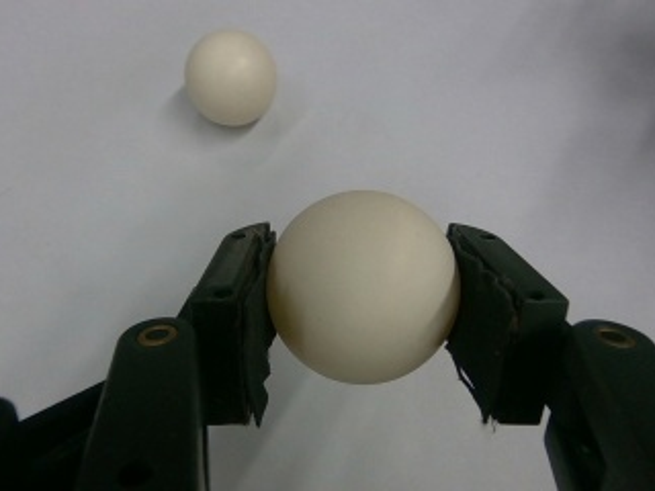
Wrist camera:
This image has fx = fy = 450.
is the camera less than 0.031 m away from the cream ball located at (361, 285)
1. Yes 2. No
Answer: 2
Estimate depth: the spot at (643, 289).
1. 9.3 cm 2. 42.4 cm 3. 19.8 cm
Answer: 3
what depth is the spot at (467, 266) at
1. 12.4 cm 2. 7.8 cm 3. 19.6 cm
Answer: 2
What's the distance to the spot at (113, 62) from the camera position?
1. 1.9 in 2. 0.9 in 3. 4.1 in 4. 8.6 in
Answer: 4
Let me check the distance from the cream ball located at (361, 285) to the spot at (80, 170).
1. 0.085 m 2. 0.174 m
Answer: 2
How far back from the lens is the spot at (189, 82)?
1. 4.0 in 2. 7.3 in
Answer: 2
